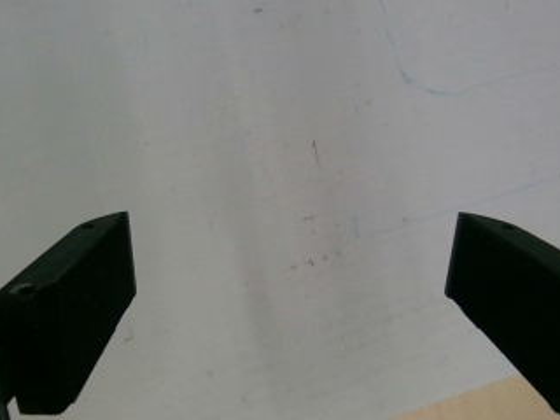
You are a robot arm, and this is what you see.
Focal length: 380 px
Relative to the camera, the surface at column 205, row 153 sits at a depth of 222 mm.
Straight-line distance, the surface at column 361, row 130 to the surface at column 268, row 146: 59 mm.
Of the pair the surface at column 426, row 247 and the surface at column 41, row 289, the one farther out is the surface at column 426, row 247.
The surface at column 305, row 116 lies at roughly 231 mm from the camera.
The distance separating the surface at column 41, row 289 and the surface at column 305, row 116 is roughly 192 mm.
Between the surface at column 361, row 130 and the surface at column 536, row 359, the object deeper in the scene is the surface at column 361, row 130.
From the lens, the surface at column 268, row 146 is about 228 mm away.
